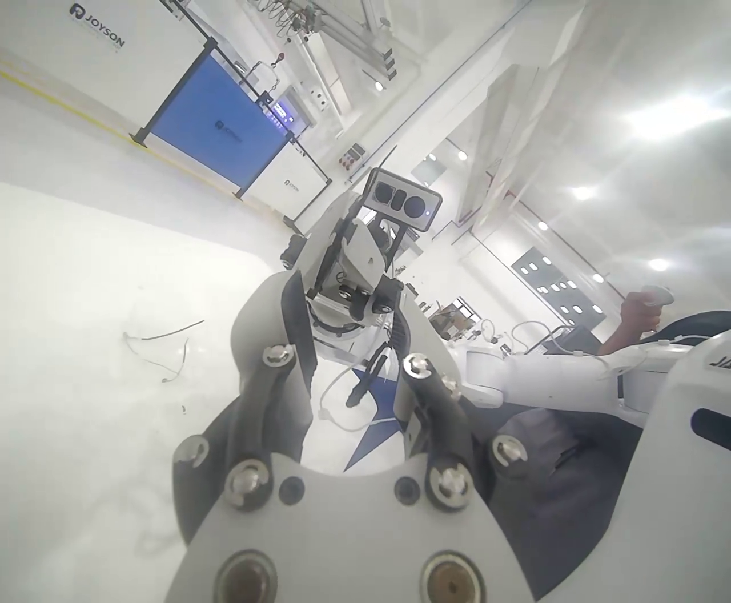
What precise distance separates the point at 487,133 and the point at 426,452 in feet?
22.673

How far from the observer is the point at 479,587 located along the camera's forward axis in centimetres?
4.6

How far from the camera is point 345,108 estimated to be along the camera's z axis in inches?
207.40

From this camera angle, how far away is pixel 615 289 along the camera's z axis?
18.217 ft

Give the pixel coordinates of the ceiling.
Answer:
(657, 114)

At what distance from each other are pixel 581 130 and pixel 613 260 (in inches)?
105.70

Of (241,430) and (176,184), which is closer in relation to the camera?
(241,430)

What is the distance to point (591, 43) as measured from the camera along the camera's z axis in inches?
121.22

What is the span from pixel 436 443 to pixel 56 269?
0.468 meters

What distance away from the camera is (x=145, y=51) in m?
2.051

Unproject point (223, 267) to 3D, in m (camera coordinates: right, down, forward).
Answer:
(-0.314, -0.081, 0.647)

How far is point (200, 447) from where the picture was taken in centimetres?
7.0

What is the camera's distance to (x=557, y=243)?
6.020 meters

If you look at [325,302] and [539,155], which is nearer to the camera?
[325,302]

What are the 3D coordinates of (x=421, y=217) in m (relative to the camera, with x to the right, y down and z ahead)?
(0.059, -0.073, 0.240)

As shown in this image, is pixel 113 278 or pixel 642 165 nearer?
pixel 113 278

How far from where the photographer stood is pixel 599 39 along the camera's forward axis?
9.674 feet

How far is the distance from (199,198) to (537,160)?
6083 millimetres
